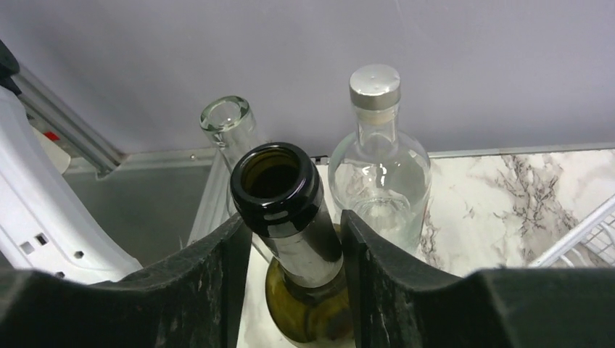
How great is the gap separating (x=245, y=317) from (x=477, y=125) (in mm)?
395

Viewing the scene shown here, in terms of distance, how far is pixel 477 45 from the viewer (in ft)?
1.13

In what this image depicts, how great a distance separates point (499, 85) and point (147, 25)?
0.42 meters

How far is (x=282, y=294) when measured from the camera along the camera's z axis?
168 millimetres

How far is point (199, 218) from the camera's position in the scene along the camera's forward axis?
1.492 ft

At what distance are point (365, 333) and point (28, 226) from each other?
258 mm

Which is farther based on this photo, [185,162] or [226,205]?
[185,162]

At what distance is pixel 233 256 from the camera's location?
0.358 feet

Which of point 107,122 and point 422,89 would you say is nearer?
point 422,89

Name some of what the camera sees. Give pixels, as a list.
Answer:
- open clear glass bottle [228, 127]
- clear capped bottle [377, 155]

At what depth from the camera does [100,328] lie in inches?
1.81

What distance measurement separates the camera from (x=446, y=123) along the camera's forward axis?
1.447ft

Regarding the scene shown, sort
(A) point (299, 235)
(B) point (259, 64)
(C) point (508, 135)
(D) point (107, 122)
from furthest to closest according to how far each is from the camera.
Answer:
(D) point (107, 122) > (C) point (508, 135) > (B) point (259, 64) > (A) point (299, 235)

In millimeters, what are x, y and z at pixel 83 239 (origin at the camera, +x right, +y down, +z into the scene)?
(-171, 48, 236)

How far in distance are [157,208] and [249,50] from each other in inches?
11.00

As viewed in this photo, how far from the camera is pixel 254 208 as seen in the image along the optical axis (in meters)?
0.09

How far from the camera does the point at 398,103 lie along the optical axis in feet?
0.68

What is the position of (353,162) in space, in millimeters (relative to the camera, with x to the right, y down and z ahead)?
(37, -11, 263)
